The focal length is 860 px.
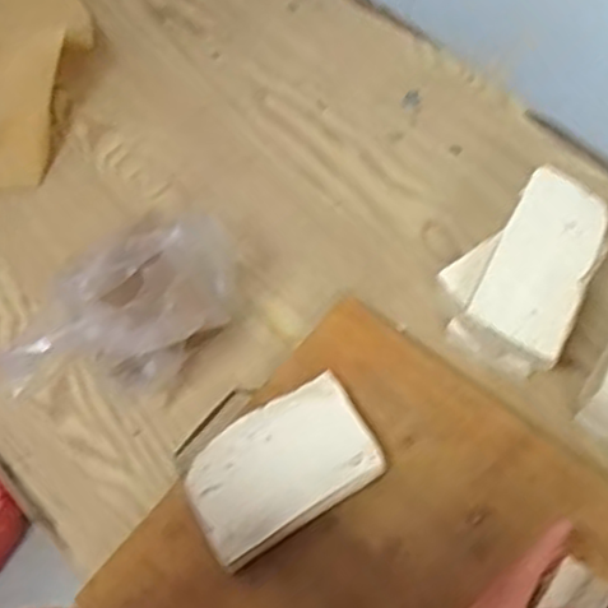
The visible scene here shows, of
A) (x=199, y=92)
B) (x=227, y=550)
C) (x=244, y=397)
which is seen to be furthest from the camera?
(x=199, y=92)

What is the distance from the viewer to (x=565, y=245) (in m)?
0.659

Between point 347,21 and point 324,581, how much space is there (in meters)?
0.575

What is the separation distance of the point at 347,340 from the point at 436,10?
2.574ft

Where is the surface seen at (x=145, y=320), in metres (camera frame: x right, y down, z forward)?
(-0.113, 0.011, 0.631)

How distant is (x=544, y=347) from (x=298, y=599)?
0.257 m

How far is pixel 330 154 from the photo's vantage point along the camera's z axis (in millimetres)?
841

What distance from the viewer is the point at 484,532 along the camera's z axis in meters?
0.652

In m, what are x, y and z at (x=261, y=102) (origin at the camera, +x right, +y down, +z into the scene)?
(-0.043, -0.207, 0.878)

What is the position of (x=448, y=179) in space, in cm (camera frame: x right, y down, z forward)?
(13.9, -12.0, 81.8)

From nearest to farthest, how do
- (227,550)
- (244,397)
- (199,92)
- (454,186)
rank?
(227,550)
(244,397)
(454,186)
(199,92)

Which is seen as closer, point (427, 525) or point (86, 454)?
point (427, 525)

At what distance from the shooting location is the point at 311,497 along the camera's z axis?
64.6 centimetres

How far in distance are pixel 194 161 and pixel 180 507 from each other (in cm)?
34.4

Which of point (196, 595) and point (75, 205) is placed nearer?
point (196, 595)

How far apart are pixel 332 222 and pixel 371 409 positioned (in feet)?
0.642

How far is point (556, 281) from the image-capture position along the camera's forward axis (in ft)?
2.144

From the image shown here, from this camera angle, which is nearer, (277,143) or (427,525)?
(427,525)

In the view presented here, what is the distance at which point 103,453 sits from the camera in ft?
2.417

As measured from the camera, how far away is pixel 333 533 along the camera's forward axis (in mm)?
660

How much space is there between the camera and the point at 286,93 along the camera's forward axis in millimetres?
877

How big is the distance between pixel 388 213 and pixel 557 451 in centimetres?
26.8

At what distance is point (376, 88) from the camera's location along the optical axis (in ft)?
2.846
